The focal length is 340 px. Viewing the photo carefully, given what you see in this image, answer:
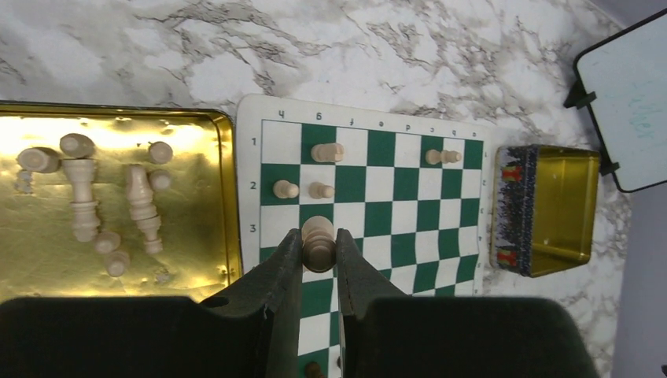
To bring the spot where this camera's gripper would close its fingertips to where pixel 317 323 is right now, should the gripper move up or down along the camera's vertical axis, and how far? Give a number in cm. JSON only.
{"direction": "down", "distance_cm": 11.0}

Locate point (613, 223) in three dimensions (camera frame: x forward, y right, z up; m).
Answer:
(0.669, 0.549, -0.060)

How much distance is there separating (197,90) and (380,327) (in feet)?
0.899

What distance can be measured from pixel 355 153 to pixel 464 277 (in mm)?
235

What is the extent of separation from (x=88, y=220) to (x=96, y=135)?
0.058 metres

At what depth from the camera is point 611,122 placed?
546 millimetres

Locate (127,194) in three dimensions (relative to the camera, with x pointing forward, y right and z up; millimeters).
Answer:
(235, -146, -1)

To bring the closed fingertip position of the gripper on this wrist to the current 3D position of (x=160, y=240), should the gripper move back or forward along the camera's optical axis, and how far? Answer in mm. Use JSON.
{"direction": "forward", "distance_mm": 102}

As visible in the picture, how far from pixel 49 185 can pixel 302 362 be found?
0.255 metres

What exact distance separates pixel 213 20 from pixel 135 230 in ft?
0.562

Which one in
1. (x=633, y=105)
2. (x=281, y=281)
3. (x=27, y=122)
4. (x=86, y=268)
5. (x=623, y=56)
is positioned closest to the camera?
(x=281, y=281)

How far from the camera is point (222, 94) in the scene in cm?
27.5

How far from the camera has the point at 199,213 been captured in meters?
0.270

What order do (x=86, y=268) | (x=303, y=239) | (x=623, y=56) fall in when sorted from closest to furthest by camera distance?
(x=303, y=239), (x=86, y=268), (x=623, y=56)

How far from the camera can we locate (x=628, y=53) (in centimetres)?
47.8

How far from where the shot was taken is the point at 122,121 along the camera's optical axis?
0.236m

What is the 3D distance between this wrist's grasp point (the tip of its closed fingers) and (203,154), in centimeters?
16.2

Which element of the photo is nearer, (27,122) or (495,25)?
(27,122)

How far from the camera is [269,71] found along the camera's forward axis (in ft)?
0.961

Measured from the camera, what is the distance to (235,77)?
0.279 metres

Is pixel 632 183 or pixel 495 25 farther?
pixel 632 183

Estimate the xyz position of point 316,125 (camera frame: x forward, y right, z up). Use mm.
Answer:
(319, -19, 63)

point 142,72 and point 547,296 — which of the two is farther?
point 547,296

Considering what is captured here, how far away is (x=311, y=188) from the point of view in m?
0.319

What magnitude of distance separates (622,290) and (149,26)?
953mm

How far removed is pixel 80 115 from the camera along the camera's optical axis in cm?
22.4

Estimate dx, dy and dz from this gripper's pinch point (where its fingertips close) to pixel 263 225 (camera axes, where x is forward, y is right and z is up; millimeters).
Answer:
(151, -57, -10)
